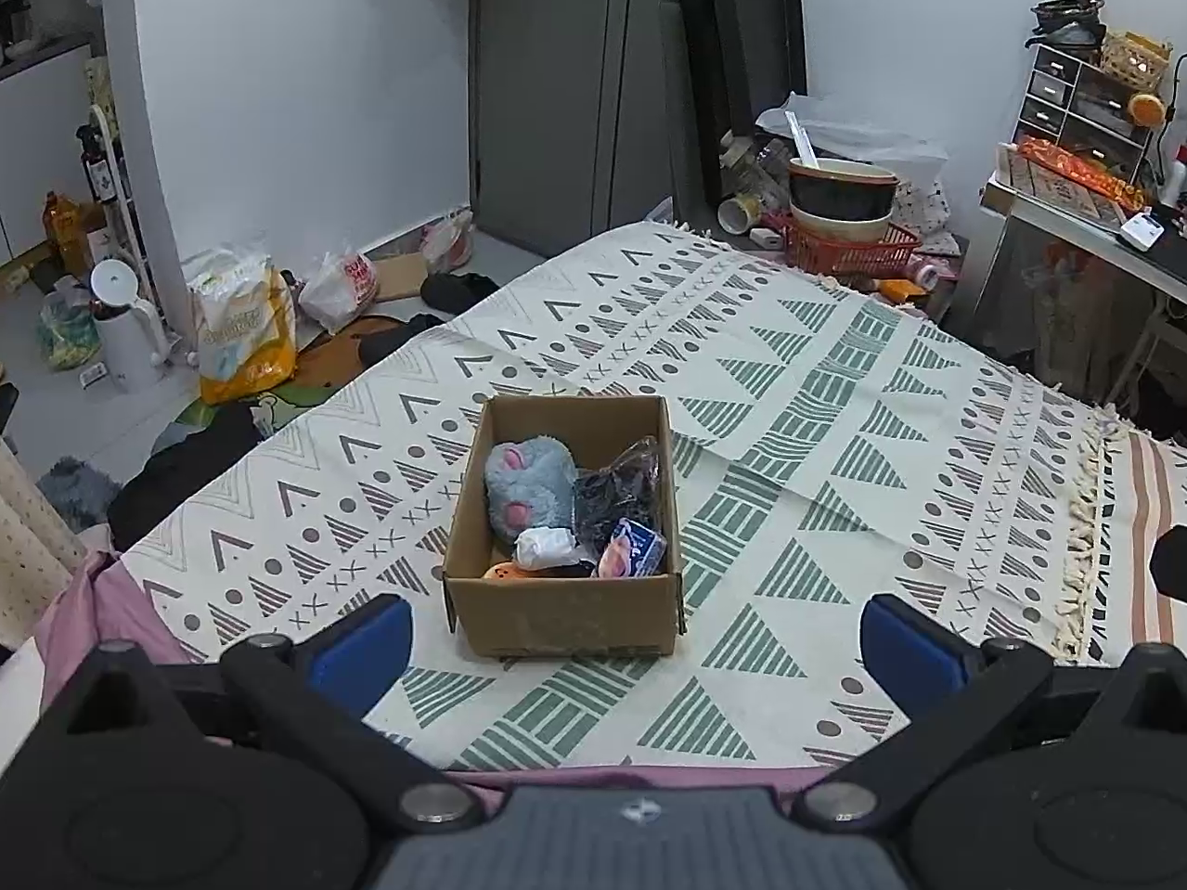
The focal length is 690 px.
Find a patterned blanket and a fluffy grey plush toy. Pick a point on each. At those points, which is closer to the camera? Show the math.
Patterned blanket: at (855, 455), depth ≈ 65.3 cm
Fluffy grey plush toy: at (530, 480), depth ≈ 52.7 cm
Depths: 52.7 < 65.3
Answer: fluffy grey plush toy
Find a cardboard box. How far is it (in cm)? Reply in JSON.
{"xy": [524, 618], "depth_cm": 44.2}
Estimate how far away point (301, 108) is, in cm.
128.8
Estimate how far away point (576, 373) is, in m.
0.75
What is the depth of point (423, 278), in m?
1.67
